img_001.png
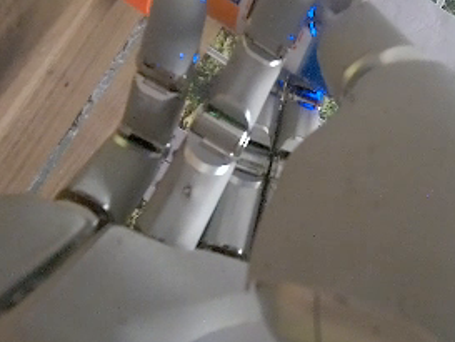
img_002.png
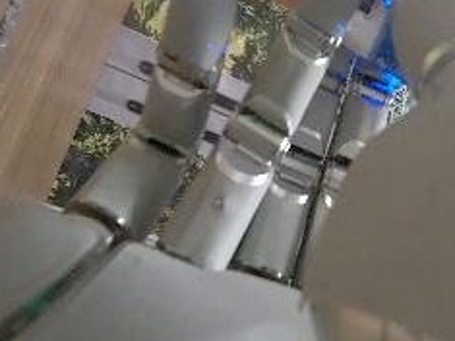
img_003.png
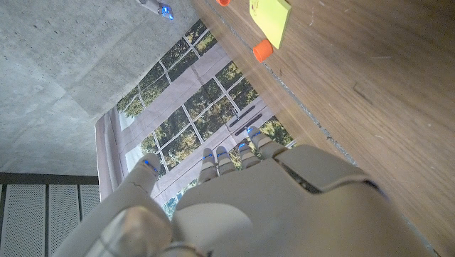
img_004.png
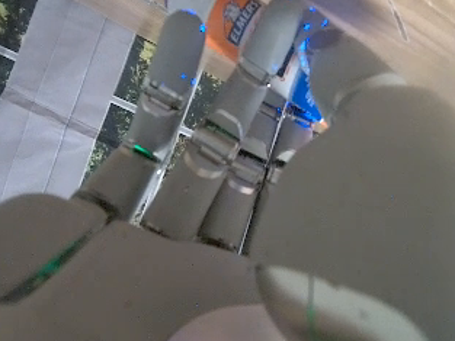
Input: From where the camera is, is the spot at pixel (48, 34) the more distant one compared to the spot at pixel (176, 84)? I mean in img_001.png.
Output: Yes
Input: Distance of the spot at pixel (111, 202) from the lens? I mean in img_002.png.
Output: ~0.103 metres
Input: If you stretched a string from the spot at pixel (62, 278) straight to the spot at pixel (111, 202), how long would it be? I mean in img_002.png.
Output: ~0.033 metres
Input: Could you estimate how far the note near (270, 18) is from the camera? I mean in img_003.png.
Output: ~0.212 metres
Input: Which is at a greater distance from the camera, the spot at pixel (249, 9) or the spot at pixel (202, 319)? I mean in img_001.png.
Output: The spot at pixel (249, 9)
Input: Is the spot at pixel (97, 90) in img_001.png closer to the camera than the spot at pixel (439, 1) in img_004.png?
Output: No
